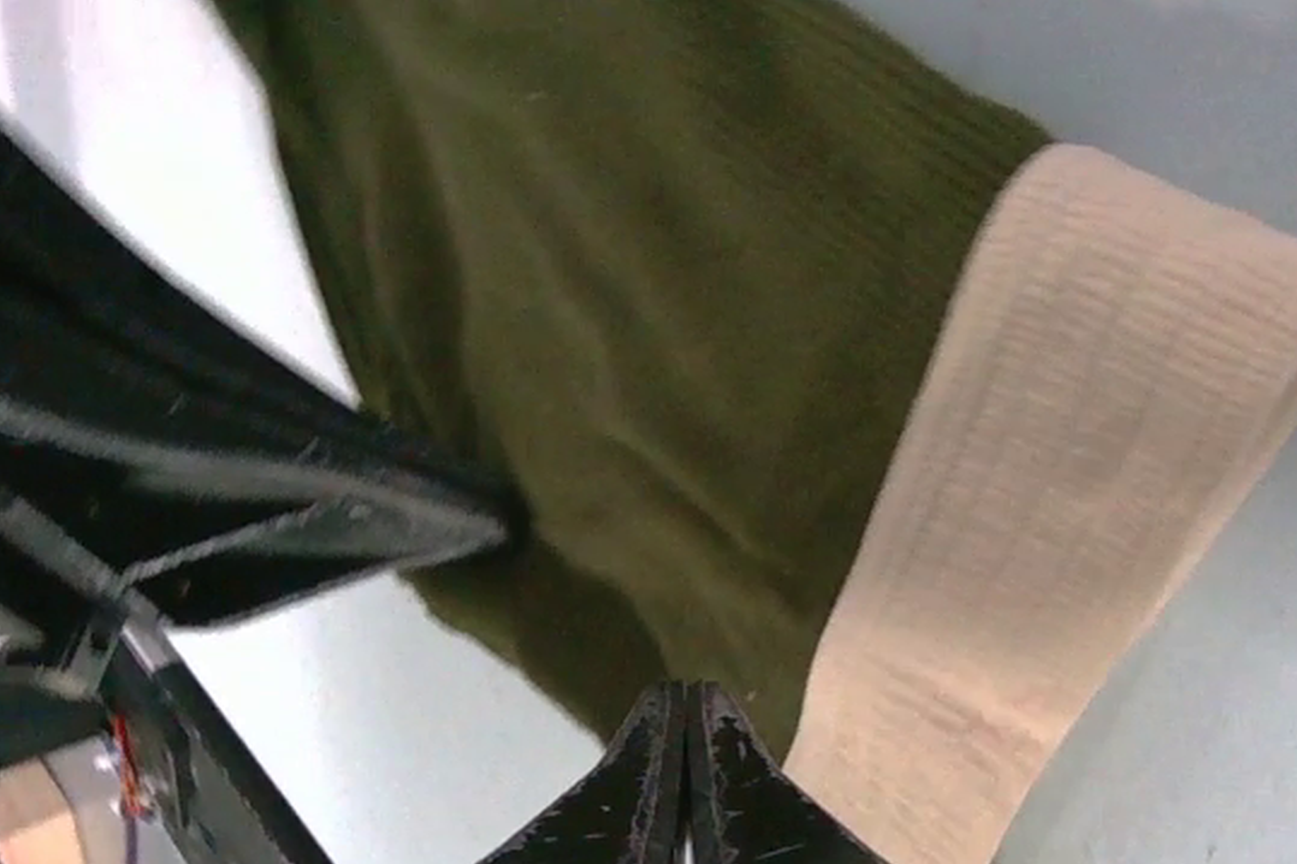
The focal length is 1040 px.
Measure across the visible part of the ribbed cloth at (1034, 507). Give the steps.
Physical span ≈ 3.7 cm
Edges: (906, 426), (1170, 594)
Span in the image = √((1170 − 906)² + (594 − 426)²) = 313 px
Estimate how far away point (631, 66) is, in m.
0.15
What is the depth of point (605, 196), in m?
0.17
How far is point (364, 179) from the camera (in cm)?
22.6
